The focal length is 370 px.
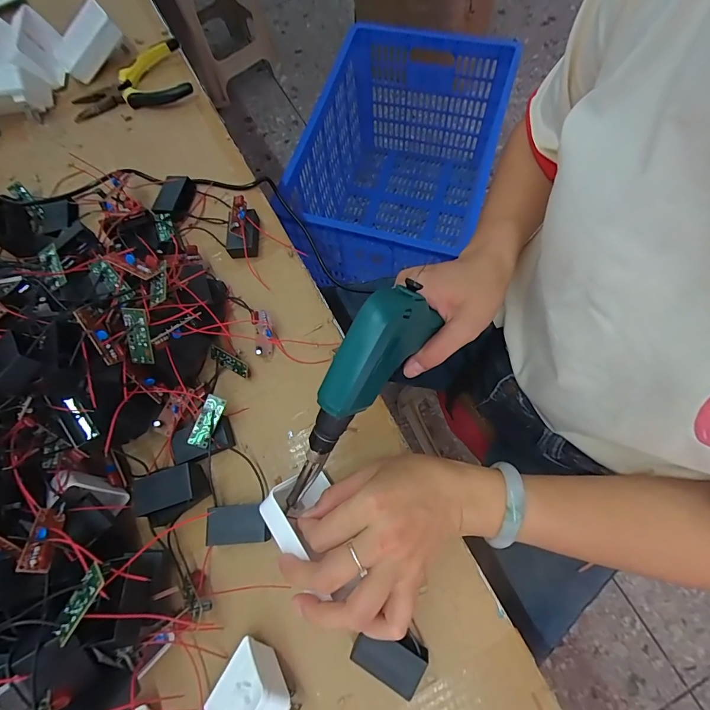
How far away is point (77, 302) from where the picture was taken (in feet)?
1.141

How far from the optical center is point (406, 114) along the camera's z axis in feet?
4.118

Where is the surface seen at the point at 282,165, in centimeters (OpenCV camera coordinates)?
(-27.9, -72.9, 144.1)

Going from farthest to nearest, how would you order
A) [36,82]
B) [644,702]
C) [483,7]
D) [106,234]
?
[483,7], [644,702], [36,82], [106,234]

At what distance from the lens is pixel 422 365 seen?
0.952 ft

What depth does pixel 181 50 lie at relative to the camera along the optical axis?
0.489m

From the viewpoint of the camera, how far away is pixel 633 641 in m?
0.873

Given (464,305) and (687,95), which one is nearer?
(687,95)

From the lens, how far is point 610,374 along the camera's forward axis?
0.242m

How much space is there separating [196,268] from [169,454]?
0.175m

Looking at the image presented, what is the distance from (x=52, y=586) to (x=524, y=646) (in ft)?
1.057

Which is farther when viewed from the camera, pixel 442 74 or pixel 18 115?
pixel 442 74

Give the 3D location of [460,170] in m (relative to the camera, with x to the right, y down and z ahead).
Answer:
(0.372, -0.650, 1.318)

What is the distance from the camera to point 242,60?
4.716 feet

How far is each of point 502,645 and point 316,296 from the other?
32.7 centimetres

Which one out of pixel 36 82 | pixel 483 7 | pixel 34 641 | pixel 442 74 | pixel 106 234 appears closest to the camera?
pixel 34 641

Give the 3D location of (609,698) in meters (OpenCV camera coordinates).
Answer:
(0.577, 0.778, 0.847)

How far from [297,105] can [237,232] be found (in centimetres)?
141.4

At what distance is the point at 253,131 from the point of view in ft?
4.667

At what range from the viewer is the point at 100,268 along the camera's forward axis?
12.12 inches

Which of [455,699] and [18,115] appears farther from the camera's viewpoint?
[18,115]

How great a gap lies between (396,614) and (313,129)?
1.009 metres
